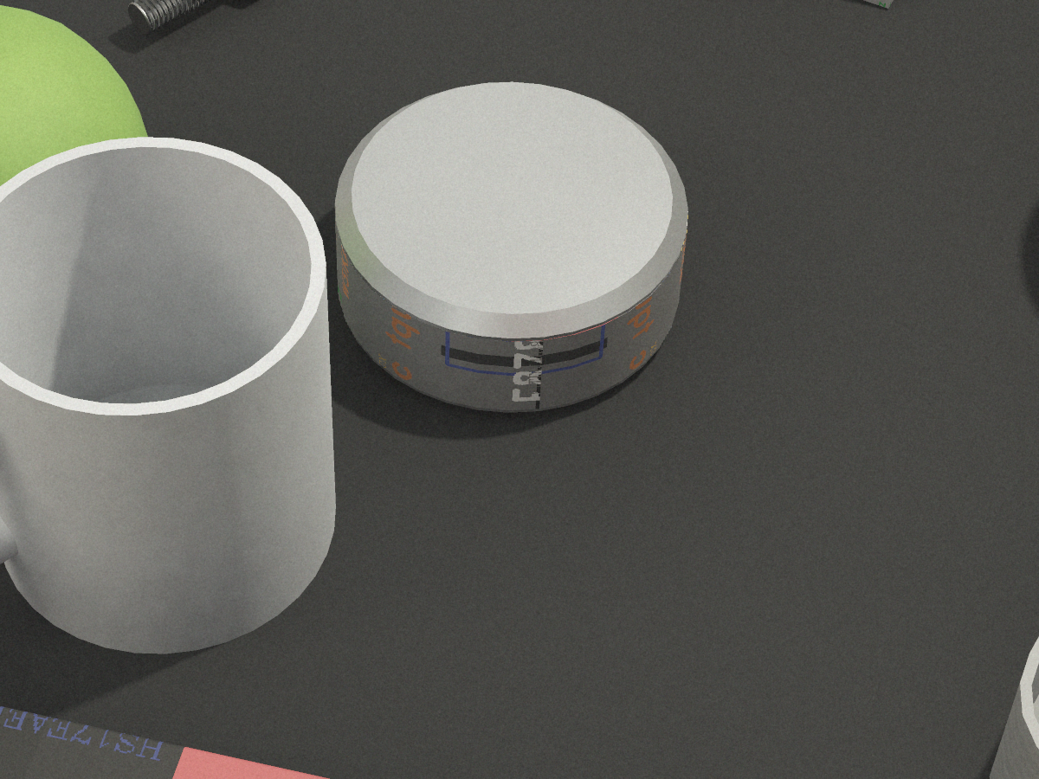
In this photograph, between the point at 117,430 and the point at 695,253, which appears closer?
the point at 117,430

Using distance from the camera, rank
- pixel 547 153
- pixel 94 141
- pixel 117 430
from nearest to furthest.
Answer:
pixel 117 430 < pixel 94 141 < pixel 547 153

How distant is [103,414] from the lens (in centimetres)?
50.8

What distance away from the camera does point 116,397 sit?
61.4cm

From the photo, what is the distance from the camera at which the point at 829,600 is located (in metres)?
0.587

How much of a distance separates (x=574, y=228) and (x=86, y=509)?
14.3cm

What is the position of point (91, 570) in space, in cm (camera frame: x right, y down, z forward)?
(-9.1, 3.9, 55.1)

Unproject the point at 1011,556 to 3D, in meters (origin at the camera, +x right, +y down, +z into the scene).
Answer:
(0.114, 0.039, 0.597)

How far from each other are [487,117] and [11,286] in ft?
0.436

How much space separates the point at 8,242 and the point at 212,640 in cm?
9.9

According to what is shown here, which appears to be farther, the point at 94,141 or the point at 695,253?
the point at 695,253

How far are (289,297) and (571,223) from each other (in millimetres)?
78

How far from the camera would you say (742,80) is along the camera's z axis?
27.40 inches

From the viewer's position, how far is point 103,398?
61.3 centimetres

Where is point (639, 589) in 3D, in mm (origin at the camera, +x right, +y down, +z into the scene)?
(27, 45, 588)

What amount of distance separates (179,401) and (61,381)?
0.318 ft

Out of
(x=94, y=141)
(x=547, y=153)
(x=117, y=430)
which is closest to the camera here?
(x=117, y=430)

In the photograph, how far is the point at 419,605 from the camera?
1.913 ft

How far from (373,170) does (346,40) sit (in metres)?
0.091

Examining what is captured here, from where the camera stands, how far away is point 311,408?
0.544 metres

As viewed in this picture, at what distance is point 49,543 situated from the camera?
0.550 metres

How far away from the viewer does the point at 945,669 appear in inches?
22.69
